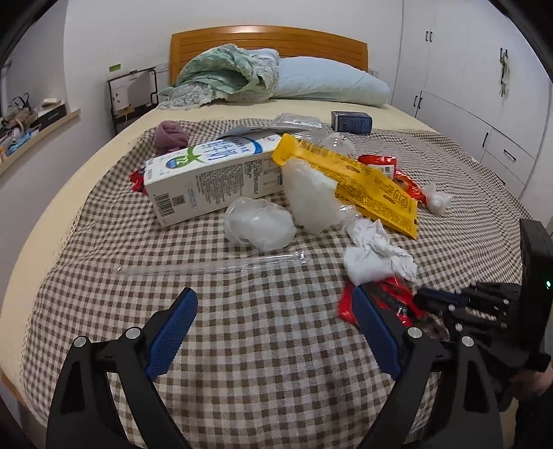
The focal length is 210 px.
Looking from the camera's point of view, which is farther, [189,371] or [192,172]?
[192,172]

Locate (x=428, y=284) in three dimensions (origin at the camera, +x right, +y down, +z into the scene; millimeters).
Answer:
(177, 61, 196)

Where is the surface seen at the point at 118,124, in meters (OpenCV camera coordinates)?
(-1.220, -0.837, 1.166)

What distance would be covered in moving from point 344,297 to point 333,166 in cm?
15.5

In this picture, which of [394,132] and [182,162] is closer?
[182,162]

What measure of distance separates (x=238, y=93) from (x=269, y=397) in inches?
41.70

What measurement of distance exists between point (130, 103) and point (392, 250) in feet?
6.302

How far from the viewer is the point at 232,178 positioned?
0.253m

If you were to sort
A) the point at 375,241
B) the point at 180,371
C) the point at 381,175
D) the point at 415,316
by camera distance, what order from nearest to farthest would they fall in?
the point at 180,371 → the point at 415,316 → the point at 375,241 → the point at 381,175

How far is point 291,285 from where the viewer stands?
0.627 feet

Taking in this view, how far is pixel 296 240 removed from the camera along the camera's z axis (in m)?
0.232

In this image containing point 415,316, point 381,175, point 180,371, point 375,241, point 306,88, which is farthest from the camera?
point 306,88

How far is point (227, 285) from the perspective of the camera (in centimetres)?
19.2

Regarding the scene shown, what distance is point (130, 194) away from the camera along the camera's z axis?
11.48 inches

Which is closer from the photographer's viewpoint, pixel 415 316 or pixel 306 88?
pixel 415 316

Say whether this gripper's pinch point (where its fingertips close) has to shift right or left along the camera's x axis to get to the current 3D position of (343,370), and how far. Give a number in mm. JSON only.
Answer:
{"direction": "right", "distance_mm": 54}

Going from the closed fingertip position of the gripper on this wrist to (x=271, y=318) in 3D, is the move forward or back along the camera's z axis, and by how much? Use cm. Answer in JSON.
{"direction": "forward", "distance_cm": 3.8}

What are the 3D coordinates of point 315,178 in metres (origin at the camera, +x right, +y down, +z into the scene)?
(0.040, -0.053, 0.202)

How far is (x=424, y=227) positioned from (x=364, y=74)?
4.345 feet

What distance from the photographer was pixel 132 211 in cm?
26.6

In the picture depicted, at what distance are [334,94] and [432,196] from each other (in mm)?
1052

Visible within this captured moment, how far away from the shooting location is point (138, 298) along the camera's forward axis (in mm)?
172

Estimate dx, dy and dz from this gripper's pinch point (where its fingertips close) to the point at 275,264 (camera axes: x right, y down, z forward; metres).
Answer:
(0.000, -0.003, 0.077)

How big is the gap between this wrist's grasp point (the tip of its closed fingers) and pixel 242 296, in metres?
0.064

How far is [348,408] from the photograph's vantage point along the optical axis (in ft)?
0.370

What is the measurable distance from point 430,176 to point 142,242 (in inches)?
24.35

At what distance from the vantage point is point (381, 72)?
60.15 inches
